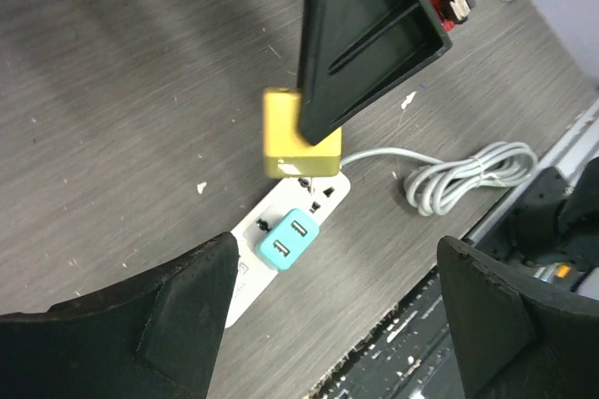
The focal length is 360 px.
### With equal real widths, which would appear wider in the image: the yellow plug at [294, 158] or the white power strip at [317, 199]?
the yellow plug

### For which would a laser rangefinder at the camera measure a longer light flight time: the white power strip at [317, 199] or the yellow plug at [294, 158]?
the white power strip

